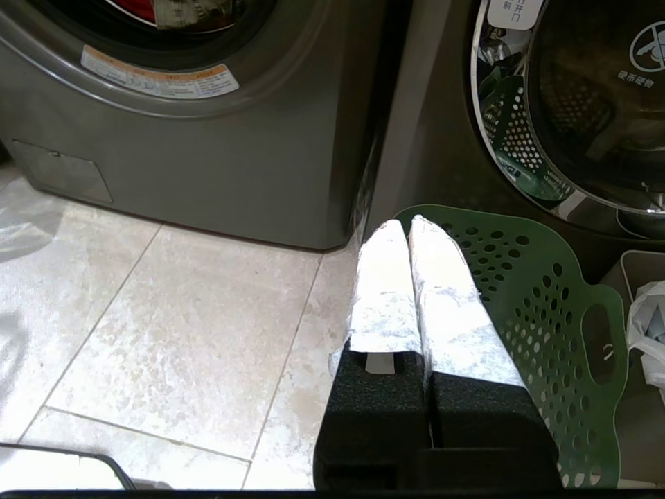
Please give distance of point 24,48 from point 15,278. (in centimetres)

Around 40.5 centimetres.

Tell me how far into the scene point 339,326 sits, measured from the camera. (in centimetres)

The camera is 86.1 centimetres from point 339,326.

Which is the far one, point 118,109 or point 377,47?

point 118,109

how much deeper in the frame is point 15,278 than point 27,21
(in centimetres)

About 17.4 centimetres further away.

What's the depth of point 24,48 in this frame, in centimetres?

Depth: 70.4 centimetres.

Depth of point 300,172 from the viewer, in centimetres?

Around 76.7 centimetres.

Quick check: how far is point 300,172 from point 27,21, in centimetres?

Around 44.5 centimetres.

Now find how far point 377,47 is from point 339,326. (in centimetres)

49.6 centimetres or so.

